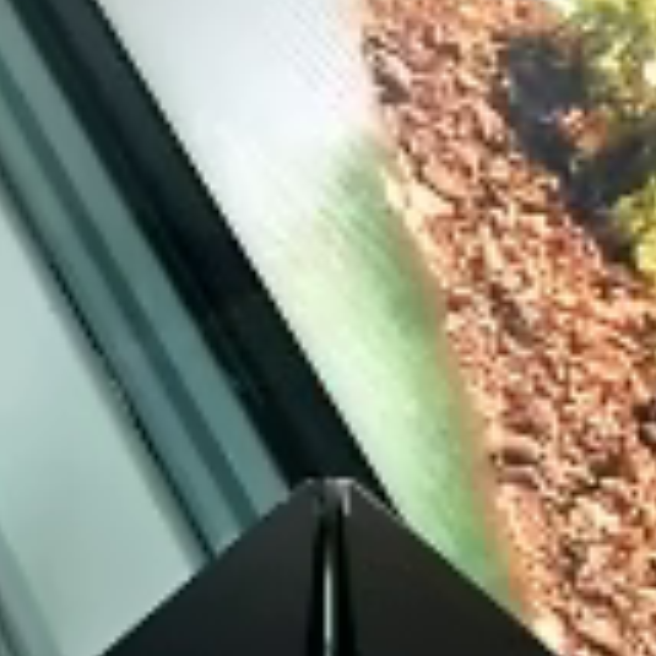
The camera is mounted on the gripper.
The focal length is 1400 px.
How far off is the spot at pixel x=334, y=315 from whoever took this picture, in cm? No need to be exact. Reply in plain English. Measured from the camera, the spot at pixel x=334, y=315 is 51 cm away.
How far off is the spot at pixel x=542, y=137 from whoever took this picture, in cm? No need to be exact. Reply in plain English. Measured from the camera, the spot at pixel x=542, y=137 is 47 cm away.
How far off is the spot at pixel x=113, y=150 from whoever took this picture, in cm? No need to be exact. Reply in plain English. Measured from the camera, the spot at pixel x=113, y=150 is 57 cm away.
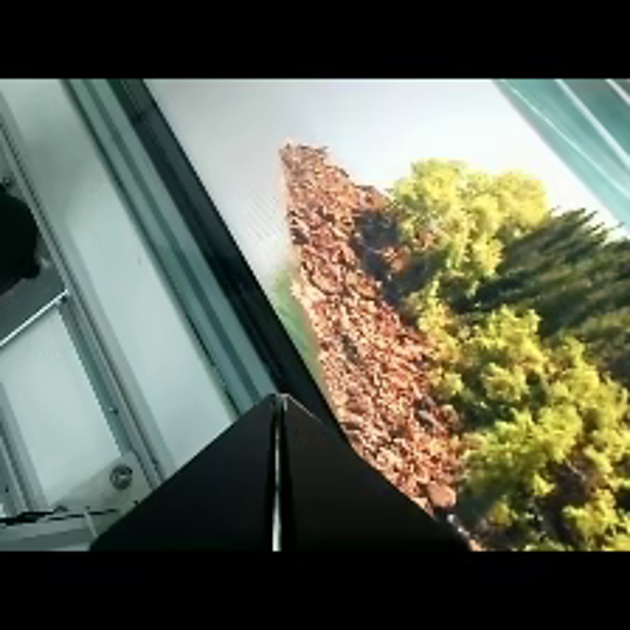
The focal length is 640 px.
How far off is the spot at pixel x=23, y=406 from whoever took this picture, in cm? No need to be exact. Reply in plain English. Measured from the camera, the spot at pixel x=23, y=406 is 63 cm away.
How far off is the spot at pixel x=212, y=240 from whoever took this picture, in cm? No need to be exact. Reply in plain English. Measured from the camera, the spot at pixel x=212, y=240 is 57 cm away.
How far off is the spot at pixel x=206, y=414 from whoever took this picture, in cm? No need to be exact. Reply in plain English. Measured from the camera, the spot at pixel x=206, y=414 is 55 cm away.
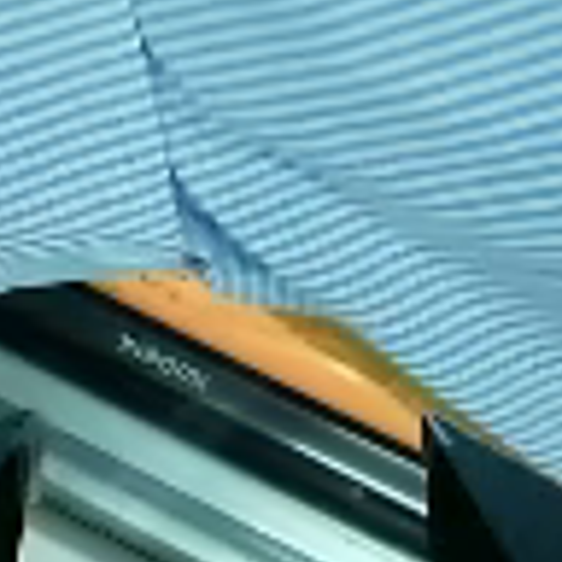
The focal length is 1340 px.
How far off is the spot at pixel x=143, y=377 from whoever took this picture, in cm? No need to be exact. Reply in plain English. Measured from the camera, the spot at pixel x=143, y=377 is 40 cm away.
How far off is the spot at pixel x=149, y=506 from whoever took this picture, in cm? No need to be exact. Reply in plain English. Measured from the camera, the spot at pixel x=149, y=506 is 41 cm away.
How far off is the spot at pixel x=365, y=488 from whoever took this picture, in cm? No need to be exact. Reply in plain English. Measured from the camera, the spot at pixel x=365, y=488 is 39 cm away.
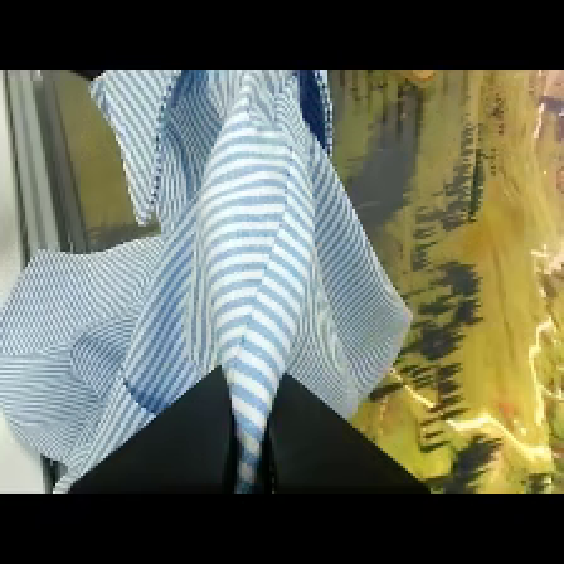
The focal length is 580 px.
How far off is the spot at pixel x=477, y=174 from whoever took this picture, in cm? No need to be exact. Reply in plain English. Measured from the camera, the spot at pixel x=477, y=174 is 79 cm away.
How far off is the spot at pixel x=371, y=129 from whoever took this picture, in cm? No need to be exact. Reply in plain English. Measured from the camera, the spot at pixel x=371, y=129 is 90 cm away.
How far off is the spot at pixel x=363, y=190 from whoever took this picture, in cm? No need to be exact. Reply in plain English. Measured from the camera, the spot at pixel x=363, y=190 is 84 cm away.
